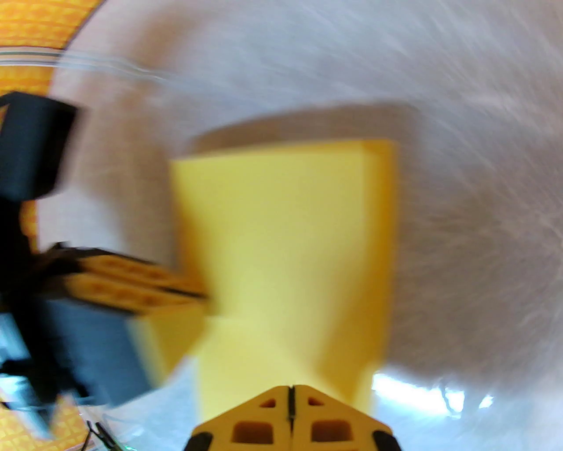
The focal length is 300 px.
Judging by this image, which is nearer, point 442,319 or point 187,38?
point 442,319

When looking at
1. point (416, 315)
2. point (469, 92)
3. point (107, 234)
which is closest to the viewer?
point (469, 92)

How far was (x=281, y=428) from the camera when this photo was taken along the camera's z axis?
64 millimetres

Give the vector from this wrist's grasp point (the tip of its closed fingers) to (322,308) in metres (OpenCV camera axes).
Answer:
(0.011, -0.024, 0.016)

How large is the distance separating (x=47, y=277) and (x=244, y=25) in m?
0.150

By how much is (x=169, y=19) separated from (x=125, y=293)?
177mm

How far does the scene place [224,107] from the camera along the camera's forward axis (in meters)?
0.124

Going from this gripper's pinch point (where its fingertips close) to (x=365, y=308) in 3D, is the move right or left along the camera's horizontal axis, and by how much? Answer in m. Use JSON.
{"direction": "right", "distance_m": 0.026}

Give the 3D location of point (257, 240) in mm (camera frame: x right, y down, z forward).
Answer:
(-11, -1, 117)

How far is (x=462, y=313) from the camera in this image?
0.270ft

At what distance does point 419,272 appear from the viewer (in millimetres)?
89

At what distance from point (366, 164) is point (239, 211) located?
0.055 metres

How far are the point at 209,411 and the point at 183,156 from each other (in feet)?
0.503

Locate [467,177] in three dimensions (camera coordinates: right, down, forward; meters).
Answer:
(0.057, -0.020, 0.077)

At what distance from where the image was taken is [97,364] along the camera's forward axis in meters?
0.092

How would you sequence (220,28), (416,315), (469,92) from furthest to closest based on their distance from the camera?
(220,28) > (416,315) > (469,92)

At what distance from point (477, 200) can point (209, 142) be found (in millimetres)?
115

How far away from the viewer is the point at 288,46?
102 millimetres

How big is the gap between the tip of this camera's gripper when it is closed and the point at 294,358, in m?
0.026

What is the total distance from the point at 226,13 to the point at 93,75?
20.1cm

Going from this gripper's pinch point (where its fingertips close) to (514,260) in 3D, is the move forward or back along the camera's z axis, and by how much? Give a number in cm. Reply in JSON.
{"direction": "back", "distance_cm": 1.9}

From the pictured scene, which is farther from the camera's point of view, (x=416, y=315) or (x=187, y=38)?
(x=187, y=38)

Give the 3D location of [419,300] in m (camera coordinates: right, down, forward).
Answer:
(0.045, 0.019, 0.090)

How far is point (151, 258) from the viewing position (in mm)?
167

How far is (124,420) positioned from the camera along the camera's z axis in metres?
0.275

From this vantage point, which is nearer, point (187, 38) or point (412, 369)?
point (412, 369)

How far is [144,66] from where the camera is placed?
157 millimetres
